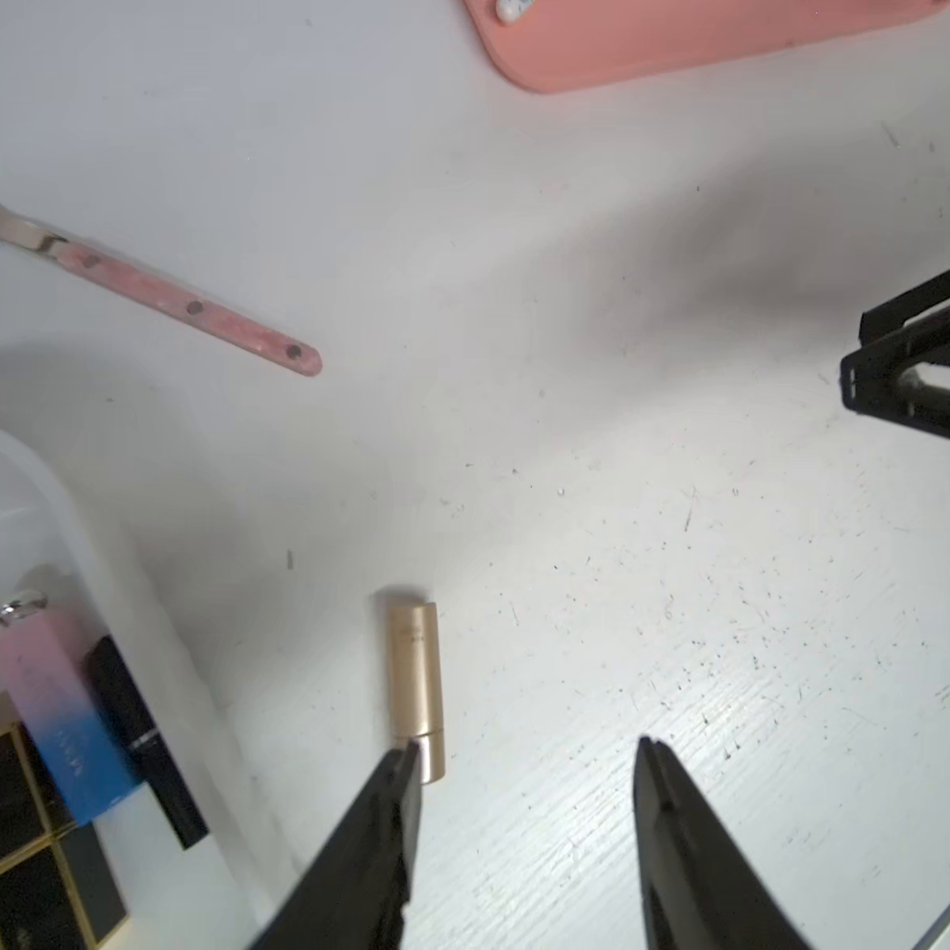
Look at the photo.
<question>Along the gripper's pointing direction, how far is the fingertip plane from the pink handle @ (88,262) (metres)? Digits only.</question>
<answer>0.184</answer>
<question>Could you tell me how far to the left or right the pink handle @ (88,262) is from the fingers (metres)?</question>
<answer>0.193 left</answer>
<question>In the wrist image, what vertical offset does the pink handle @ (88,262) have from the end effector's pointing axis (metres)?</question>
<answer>0.056 up</answer>
